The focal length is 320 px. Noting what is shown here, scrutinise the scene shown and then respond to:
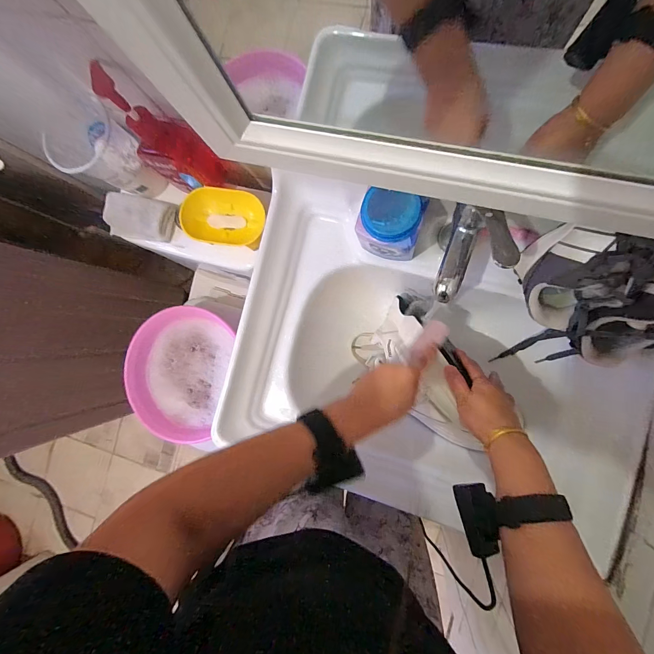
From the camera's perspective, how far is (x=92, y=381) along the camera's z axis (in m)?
1.143

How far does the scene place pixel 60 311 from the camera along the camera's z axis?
3.302 feet

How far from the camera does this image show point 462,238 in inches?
15.34

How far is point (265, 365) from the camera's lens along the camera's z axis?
566 millimetres

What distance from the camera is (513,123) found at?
533 mm

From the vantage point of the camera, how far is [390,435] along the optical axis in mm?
522

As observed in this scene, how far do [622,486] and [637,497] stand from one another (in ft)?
0.059

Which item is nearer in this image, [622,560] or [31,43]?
[622,560]

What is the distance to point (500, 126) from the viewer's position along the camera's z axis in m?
0.542

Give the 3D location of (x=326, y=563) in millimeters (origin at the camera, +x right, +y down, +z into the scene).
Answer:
(1, 290, 400)

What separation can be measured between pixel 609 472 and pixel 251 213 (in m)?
0.665

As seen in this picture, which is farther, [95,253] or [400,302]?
[95,253]

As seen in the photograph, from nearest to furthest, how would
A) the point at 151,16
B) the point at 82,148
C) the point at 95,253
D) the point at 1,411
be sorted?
the point at 151,16
the point at 82,148
the point at 1,411
the point at 95,253

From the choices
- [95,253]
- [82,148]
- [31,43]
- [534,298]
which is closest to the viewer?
[534,298]

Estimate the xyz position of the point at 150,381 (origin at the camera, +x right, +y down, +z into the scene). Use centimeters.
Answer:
(-46.4, 14.2, 87.0)

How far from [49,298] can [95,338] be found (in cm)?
20.6

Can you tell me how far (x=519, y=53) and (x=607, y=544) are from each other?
0.721 m

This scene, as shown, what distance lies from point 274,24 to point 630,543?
2.076 metres

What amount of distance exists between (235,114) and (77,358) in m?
1.177

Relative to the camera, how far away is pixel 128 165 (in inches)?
21.55

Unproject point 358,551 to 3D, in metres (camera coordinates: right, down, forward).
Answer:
(0.042, 0.288, 0.418)

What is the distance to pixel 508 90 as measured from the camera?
513 mm

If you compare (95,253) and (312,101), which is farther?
(95,253)
